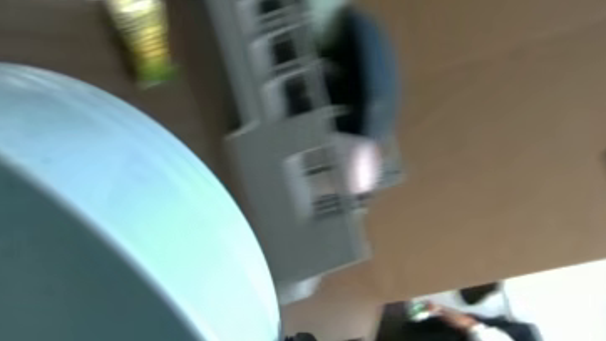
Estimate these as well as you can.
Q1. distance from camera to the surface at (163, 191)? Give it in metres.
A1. about 0.084 metres

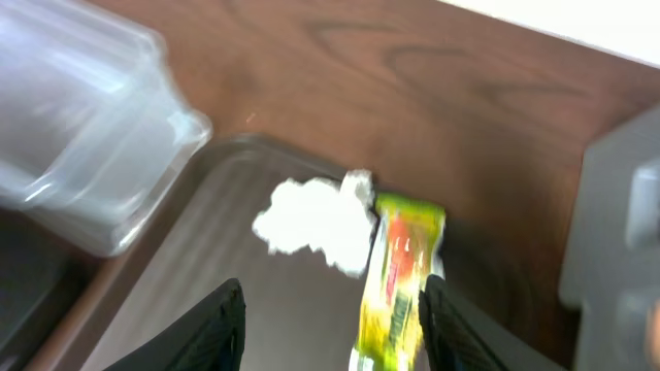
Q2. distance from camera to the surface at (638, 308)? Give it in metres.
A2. about 0.201 metres

